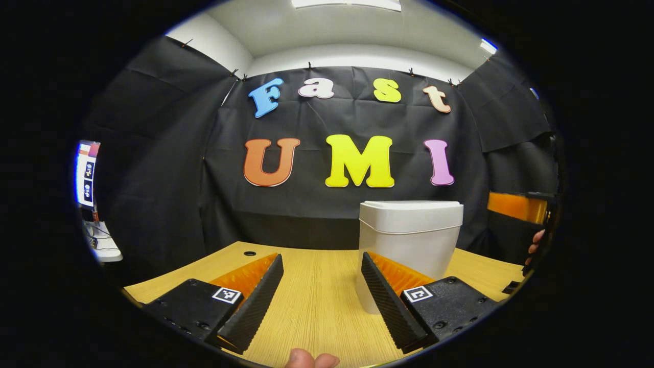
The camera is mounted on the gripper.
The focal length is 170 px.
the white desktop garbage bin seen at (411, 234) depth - 21.5 centimeters.
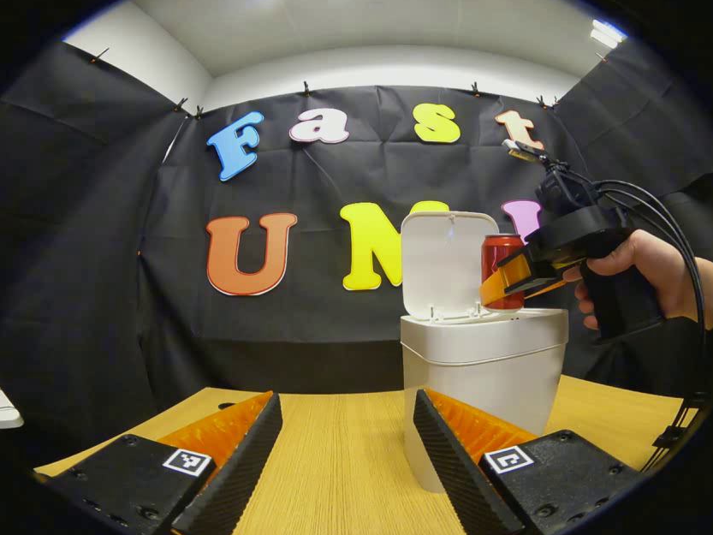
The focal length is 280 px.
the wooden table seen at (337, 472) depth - 30.4 centimeters.
